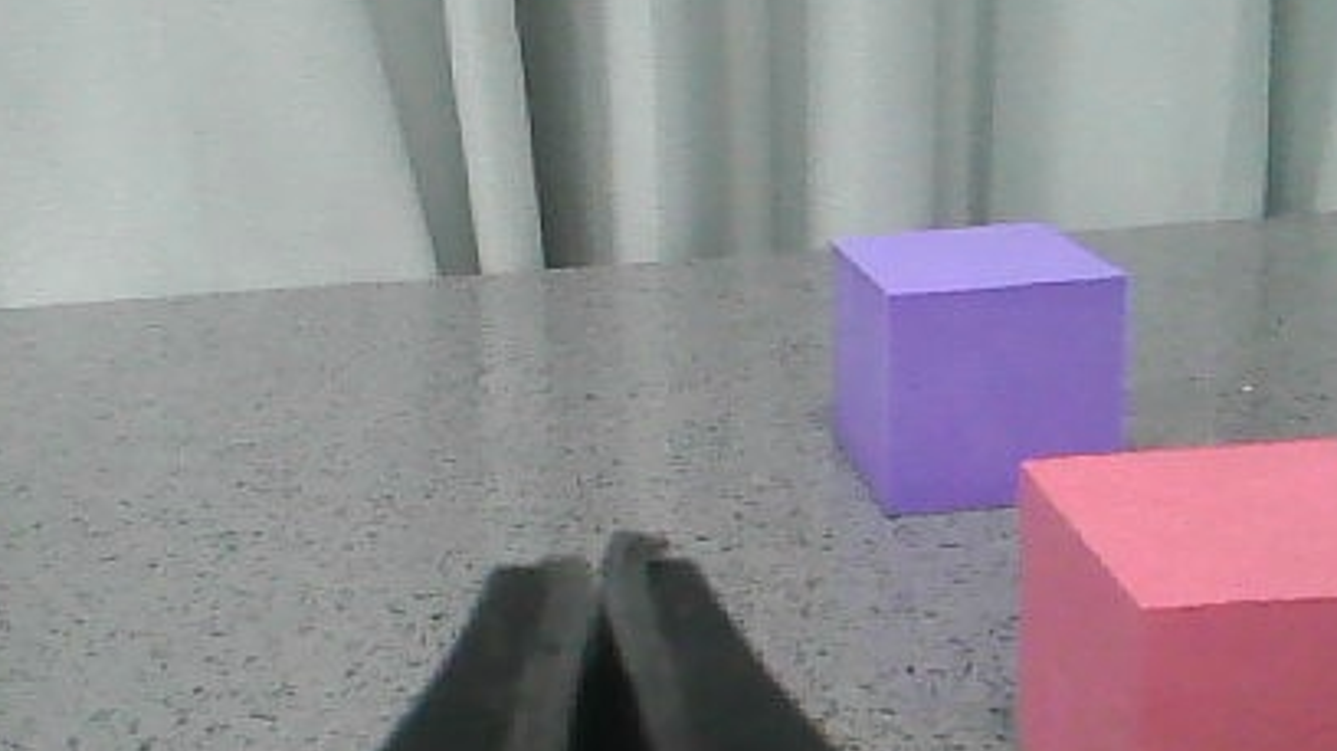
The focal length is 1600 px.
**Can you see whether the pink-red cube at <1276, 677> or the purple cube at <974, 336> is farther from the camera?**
The purple cube.

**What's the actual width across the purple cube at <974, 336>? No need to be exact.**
76 millimeters.

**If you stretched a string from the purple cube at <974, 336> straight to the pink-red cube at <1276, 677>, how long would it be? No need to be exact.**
167 millimeters.

